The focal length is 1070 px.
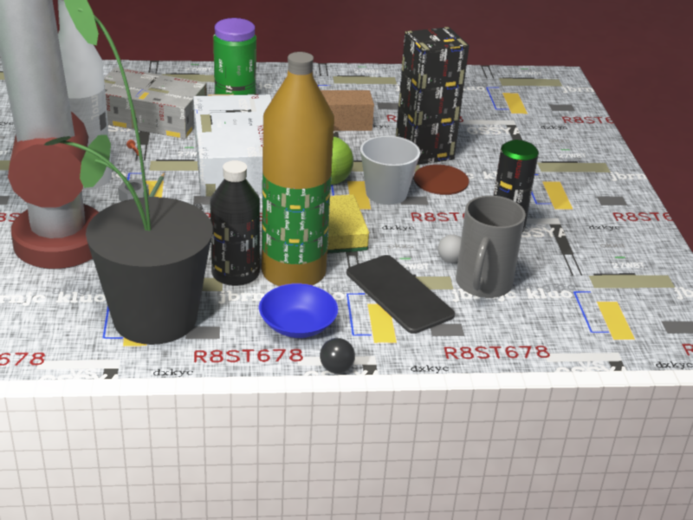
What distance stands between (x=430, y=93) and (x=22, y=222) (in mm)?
629

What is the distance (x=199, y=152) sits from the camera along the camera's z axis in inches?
61.35

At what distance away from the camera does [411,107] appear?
1.655 metres

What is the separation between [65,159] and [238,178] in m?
0.218

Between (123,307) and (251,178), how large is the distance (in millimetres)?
382

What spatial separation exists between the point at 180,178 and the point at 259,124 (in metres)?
0.146

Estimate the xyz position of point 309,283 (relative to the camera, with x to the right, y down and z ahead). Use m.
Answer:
(-0.049, 0.032, 1.414)

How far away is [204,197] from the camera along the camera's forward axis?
1583 mm

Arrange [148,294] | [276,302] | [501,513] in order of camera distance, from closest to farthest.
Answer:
[501,513] → [148,294] → [276,302]

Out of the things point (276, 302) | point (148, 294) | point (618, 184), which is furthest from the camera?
point (618, 184)

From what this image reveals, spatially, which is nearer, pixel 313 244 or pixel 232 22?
pixel 313 244

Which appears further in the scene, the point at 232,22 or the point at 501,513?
the point at 232,22

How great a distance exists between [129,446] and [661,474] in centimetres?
50.3

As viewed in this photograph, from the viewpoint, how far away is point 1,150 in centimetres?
166.2

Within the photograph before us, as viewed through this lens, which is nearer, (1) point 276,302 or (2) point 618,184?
(1) point 276,302

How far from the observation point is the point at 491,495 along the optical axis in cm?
102.1

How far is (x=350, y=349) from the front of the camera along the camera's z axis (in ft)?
4.133

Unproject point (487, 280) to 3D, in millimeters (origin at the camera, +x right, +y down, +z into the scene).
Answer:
(185, 27, 1401)

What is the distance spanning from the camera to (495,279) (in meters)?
1.401

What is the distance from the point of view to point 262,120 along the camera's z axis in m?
1.647

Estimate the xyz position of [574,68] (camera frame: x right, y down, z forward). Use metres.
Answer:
(0.434, -0.363, 2.025)

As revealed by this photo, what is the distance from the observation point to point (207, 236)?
126.4cm

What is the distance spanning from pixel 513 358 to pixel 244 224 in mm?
377
